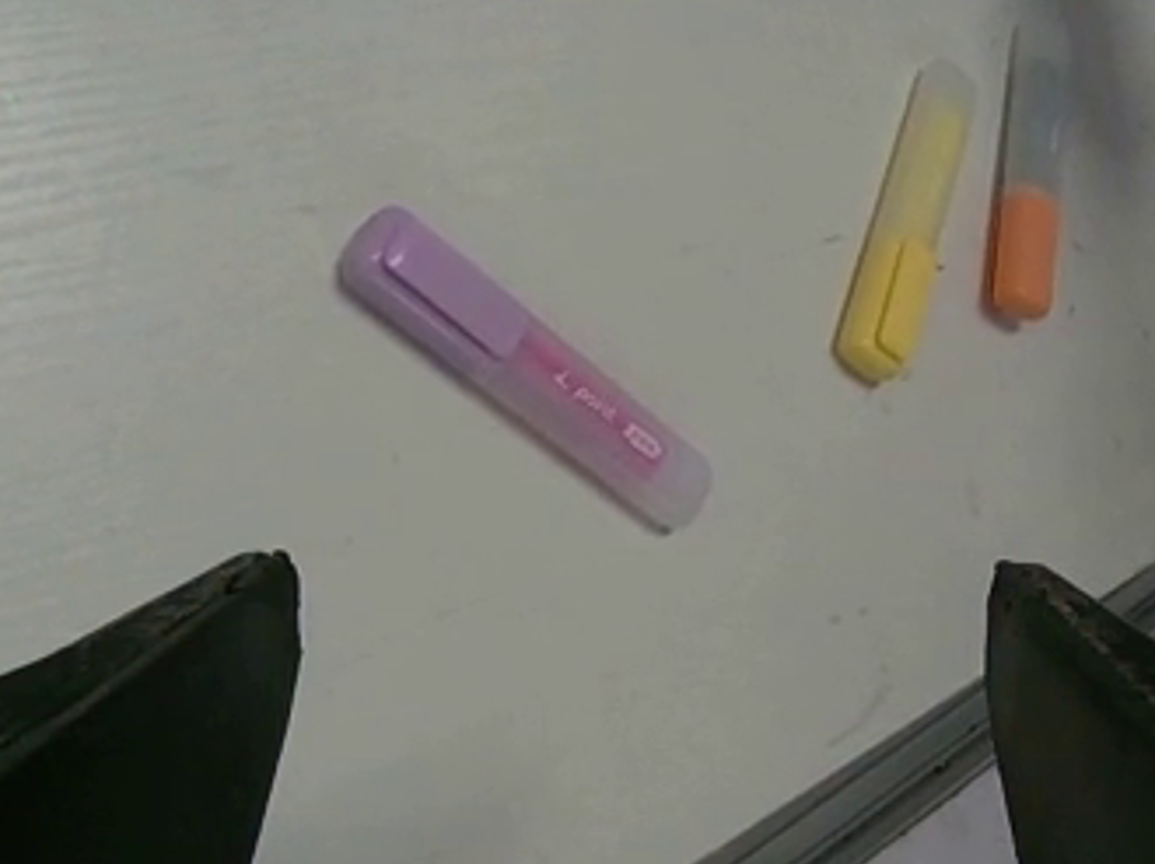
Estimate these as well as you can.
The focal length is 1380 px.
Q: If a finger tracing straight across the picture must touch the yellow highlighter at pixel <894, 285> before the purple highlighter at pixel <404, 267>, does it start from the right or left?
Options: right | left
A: right
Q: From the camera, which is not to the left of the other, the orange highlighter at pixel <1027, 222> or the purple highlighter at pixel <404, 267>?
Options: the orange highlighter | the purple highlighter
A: the orange highlighter
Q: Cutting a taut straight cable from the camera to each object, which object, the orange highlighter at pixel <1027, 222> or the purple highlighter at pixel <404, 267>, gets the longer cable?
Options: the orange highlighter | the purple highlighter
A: the orange highlighter
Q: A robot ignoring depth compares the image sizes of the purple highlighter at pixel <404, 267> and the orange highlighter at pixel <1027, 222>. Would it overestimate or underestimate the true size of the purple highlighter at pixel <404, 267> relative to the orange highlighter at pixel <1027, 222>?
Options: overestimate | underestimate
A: overestimate
